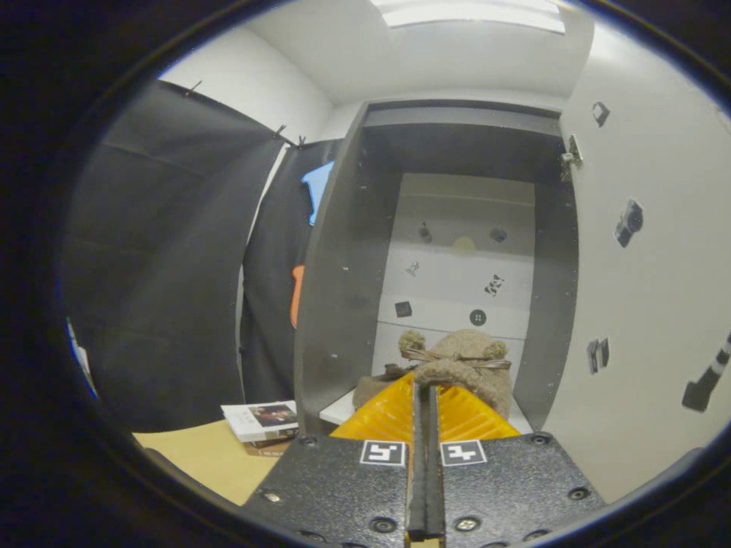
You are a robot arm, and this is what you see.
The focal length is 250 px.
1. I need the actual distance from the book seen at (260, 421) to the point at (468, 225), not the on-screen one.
82 cm.
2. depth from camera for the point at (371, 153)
44 cm.
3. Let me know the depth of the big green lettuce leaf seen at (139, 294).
Big green lettuce leaf not visible.
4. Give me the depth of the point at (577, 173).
22 cm.
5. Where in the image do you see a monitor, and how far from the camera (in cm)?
Monitor not found.
